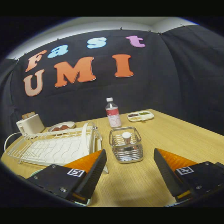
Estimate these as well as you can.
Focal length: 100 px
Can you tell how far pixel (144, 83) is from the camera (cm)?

74.9cm

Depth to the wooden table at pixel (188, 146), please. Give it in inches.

9.3in

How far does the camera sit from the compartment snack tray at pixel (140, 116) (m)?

0.590m

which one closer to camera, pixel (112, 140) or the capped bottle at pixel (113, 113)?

pixel (112, 140)

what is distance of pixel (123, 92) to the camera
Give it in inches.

29.7in

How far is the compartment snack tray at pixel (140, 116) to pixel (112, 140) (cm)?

38.2cm

